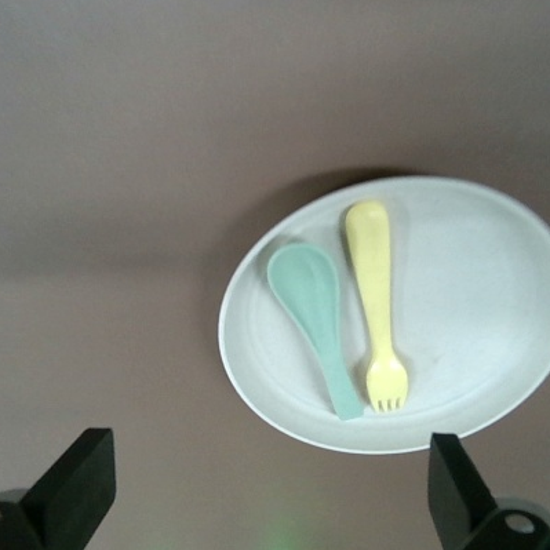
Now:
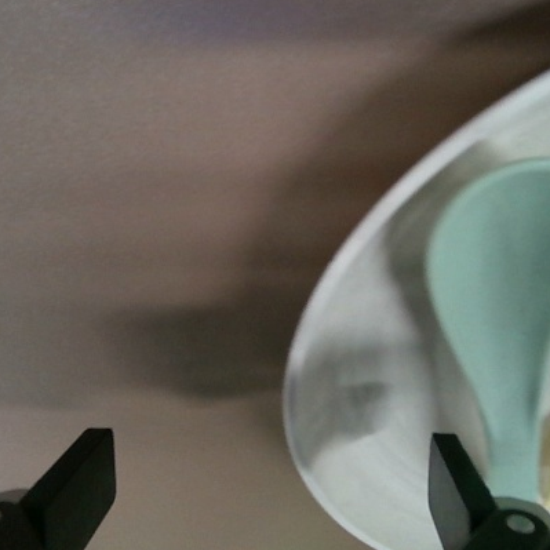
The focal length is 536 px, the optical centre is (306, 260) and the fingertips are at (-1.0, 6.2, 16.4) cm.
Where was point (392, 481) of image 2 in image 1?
[289, 397]
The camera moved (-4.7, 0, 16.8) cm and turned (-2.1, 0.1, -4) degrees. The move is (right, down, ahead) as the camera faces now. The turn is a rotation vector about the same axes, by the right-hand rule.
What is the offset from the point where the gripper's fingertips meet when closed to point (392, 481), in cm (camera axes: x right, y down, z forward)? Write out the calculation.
Same point in image 1: (289, 397)
Lens distortion: small
With the camera's turn undone = (289, 397) rotated by (2.1, -0.1, 4) degrees = (279, 375)
Parallax in x = 279 - 392 = -113 px
Pixels from centre = 279 - 306 = -27 px
Depth = (focal length * move right - pixels from centre * move ahead) / parallax = (536 * (-4.7) - (-27) * 16.8) / (-113) = (-2519.2 - (-453.6)) / (-113) = -2065.6 / (-113) = 18.3 cm
Right of the camera = (x - centre x) * depth / focal length = (392 - 306) * 18.3 / 536 = 2.9 cm
Down from the camera = (y - centre y) * depth / focal length = (481 - 260) * 18.3 / 536 = 7.5 cm
Offset = (right, down, depth) - fingertips = (2.9, 7.5, 18.3) - (-1.0, 6.2, 16.4) = (3.9, 1.3, 1.9) cm
Between the fingers? no
